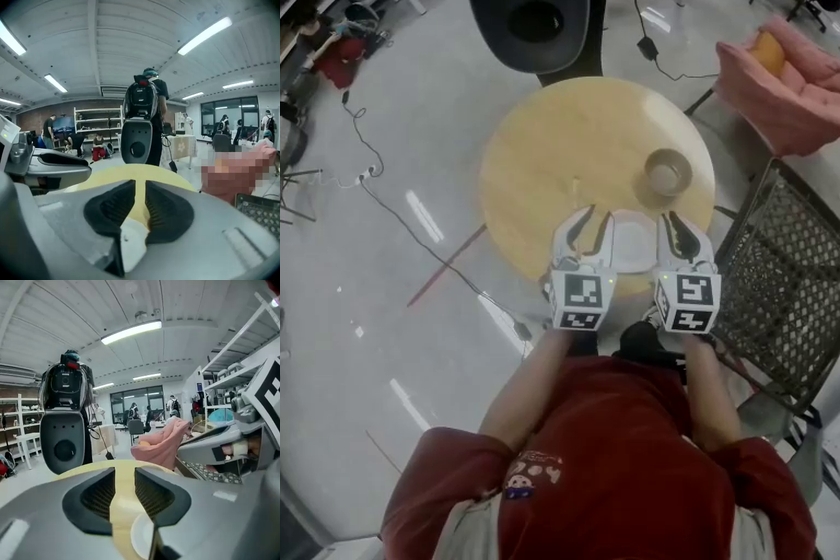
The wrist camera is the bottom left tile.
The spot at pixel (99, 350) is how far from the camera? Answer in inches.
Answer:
I'd say 82.3 in.
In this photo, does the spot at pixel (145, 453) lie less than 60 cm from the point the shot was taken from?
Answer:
no
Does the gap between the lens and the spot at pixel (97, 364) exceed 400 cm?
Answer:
no
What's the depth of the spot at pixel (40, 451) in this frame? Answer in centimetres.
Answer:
Approximately 187.0 cm.
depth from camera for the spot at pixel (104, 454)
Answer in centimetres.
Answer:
214.6 cm.
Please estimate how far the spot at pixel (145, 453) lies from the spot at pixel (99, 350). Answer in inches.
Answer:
Roughly 113.3 in in a straight line.
